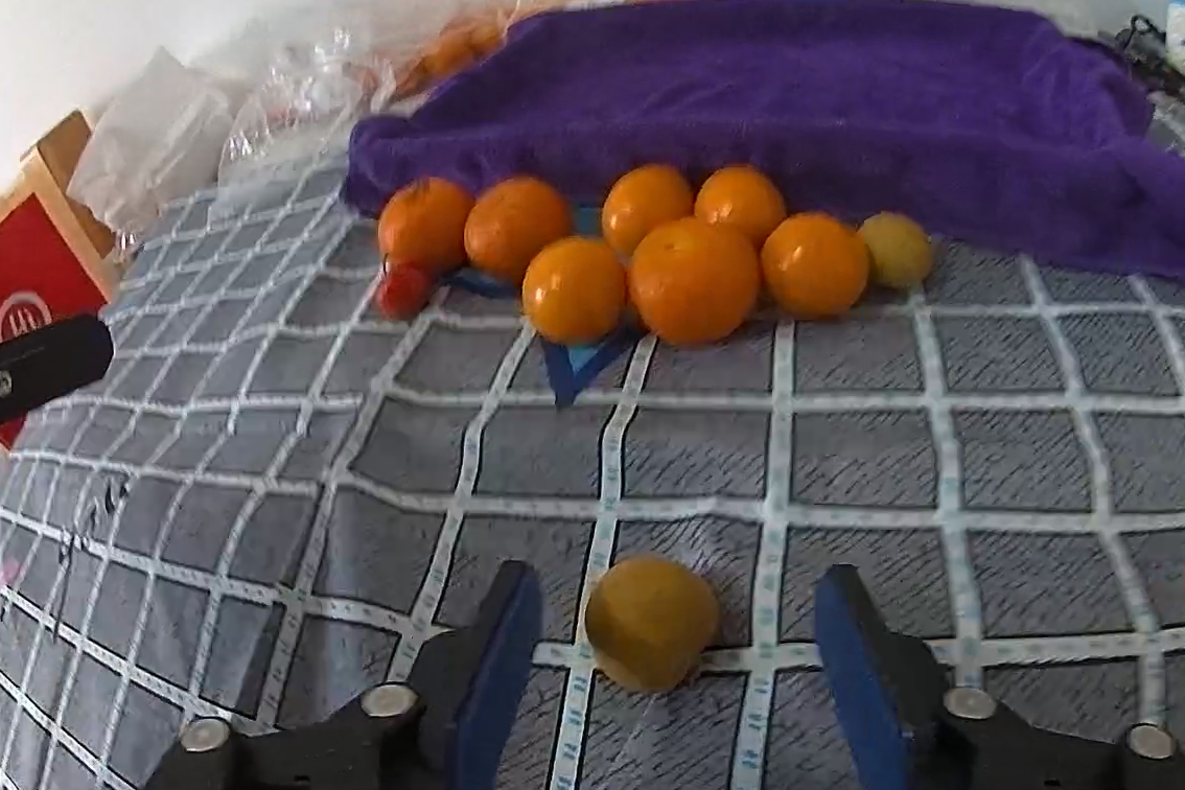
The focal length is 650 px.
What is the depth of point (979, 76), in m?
0.293
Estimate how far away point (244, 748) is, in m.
0.063
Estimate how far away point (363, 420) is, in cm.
19.1
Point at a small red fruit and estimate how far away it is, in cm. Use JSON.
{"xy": [403, 291], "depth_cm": 22.4}
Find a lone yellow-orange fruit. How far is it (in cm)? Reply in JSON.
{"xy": [651, 623], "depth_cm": 12.1}
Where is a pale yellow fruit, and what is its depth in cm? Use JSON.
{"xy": [897, 249], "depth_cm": 18.7}
